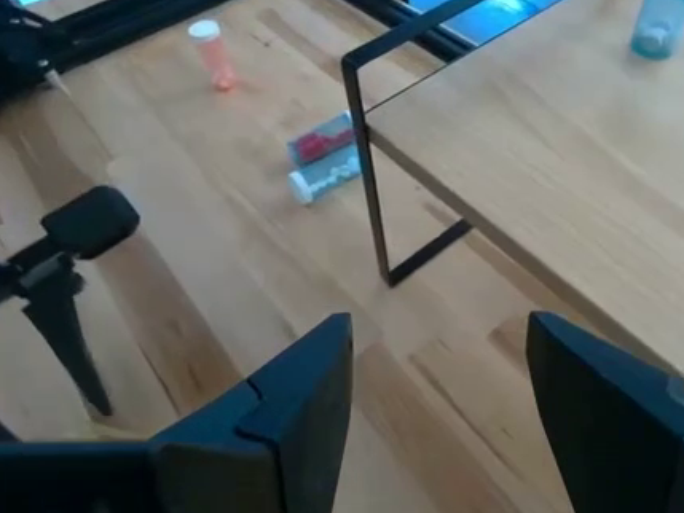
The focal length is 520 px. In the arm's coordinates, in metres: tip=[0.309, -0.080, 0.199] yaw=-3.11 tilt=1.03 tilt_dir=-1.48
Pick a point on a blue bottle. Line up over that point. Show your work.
Blue bottle: at (667, 7)
Where the gripper would land: (454, 434)
Offset right in the image ≈ 0.112 m
Offset up in the image ≈ 0.185 m
Image right, in the arm's axes = (cos(yaw), sin(yaw)) = (cos(-3.11), sin(-3.11)) = (-1.000, -0.032)
Image up, in the arm's axes = (-sin(yaw), cos(yaw)) = (0.032, -1.000)
Move = offset right × image right + offset up × image up = 0.112 × (-1.000, -0.032) + 0.185 × (0.032, -1.000) = (-0.106, -0.189) m
Goal = tip + move = (0.309, -0.080) + (-0.106, -0.189) = (0.203, -0.269) m
Length of the move = √((-0.106)² + (-0.189)²) = 0.217 m
Already lined up (within 0.02 m)? 0.217 ≥ 0.02, so no
